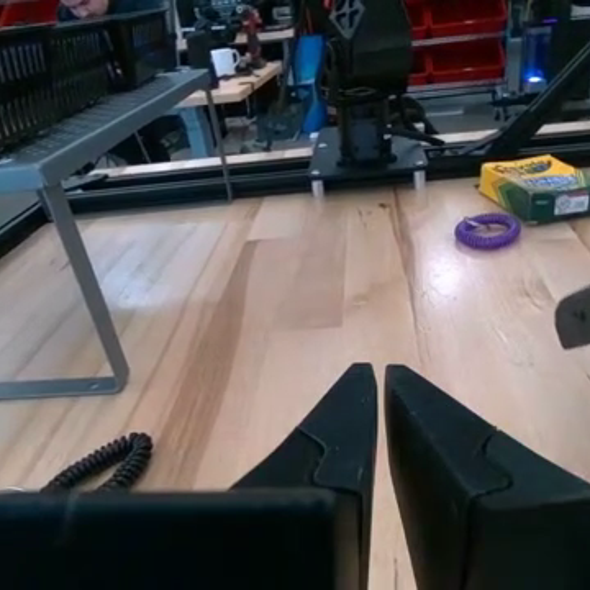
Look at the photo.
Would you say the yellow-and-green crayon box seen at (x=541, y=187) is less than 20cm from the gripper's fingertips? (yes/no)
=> No
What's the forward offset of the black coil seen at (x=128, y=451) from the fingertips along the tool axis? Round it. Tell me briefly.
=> 12cm forward.
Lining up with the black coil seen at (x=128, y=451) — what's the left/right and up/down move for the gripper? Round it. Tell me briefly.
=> Approximately 11cm to the left and 10cm down.
